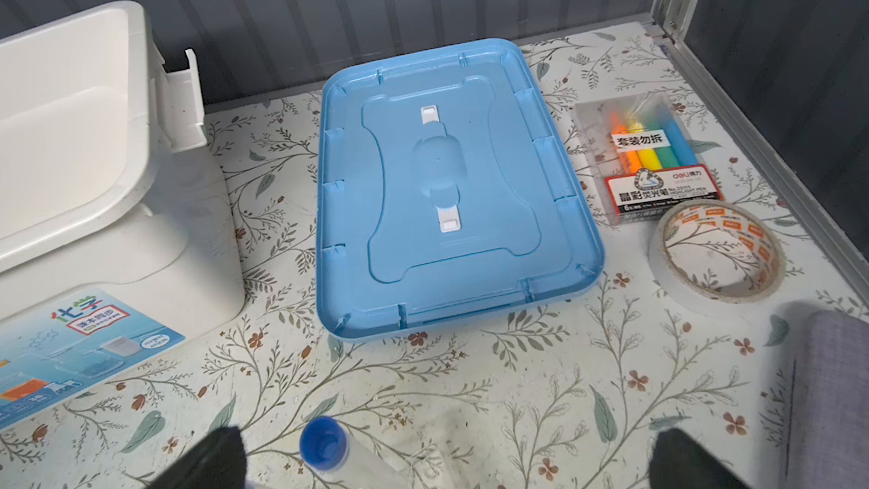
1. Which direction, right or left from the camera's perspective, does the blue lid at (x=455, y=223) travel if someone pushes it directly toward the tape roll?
right
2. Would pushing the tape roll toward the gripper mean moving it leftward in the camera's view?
yes
